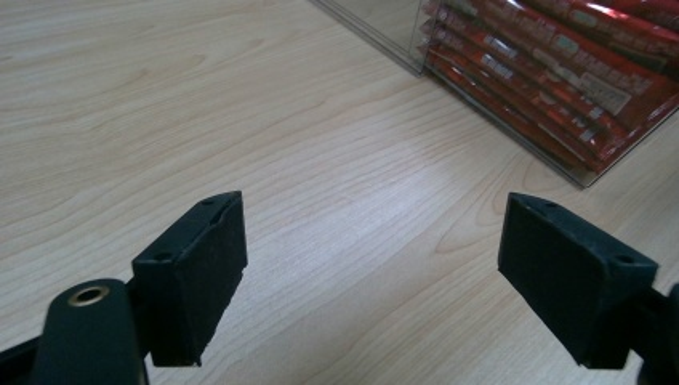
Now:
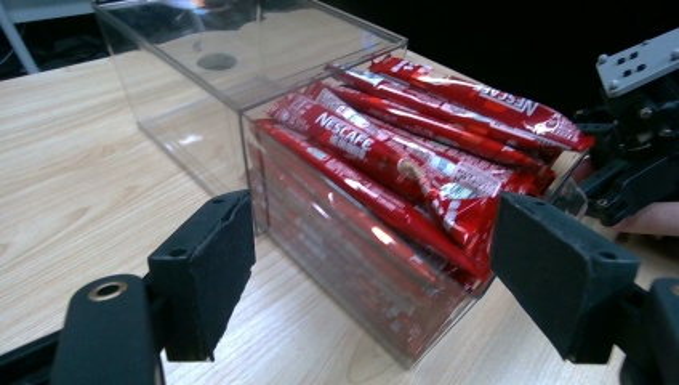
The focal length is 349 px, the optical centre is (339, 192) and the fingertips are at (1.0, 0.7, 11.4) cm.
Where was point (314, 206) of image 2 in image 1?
[524, 8]
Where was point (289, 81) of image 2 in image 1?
out of view
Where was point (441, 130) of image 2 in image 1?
out of view
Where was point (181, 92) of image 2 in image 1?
out of view
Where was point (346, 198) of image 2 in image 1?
out of view
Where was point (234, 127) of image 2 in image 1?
out of view
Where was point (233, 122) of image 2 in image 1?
out of view
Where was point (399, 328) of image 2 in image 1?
[591, 137]
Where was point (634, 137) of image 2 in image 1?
out of view
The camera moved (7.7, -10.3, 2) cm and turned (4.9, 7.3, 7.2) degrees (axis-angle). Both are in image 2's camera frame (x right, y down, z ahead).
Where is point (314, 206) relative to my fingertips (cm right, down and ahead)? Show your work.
In image 1: (524, 8)
Lens distortion: small
Corrected for the turn = (524, 8) rotated by (-4.9, -7.3, -7.2) degrees = (444, 36)
Disparity in y = 36 - 206 = -170 px
Pixels from centre = 36 - 192 = -156 px
Depth = (focal length * move down - pixels from centre * move ahead) / disparity = (349 * (-10.3) - (-156) * 2) / (-170) = (-3594.7 - (-312)) / (-170) = -3282.7 / (-170) = 19.3 cm
Right of the camera = (x - centre x) * depth / focal length = (314 - 339) * 19.3 / 349 = -1.4 cm
Down from the camera = (y - centre y) * depth / focal length = (206 - 192) * 19.3 / 349 = 0.8 cm
From the fingertips = (right, down, depth) - fingertips = (-1.4, 0.8, 19.3) - (1.0, 0.7, 11.4) = (-2.4, 0.1, 7.9) cm
Between the fingers? no
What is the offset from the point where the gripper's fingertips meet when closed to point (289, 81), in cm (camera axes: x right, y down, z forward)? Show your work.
In image 1: out of view, so can't triangulate
Depth ≈ 21.0 cm
Right of the camera ≈ -3.1 cm
Down from the camera ≈ -6.8 cm
From the fingertips = (right, down, depth) - fingertips = (-3.1, -6.8, 21.0) - (1.0, 0.7, 11.4) = (-4.1, -7.5, 9.6) cm
Between the fingers? no
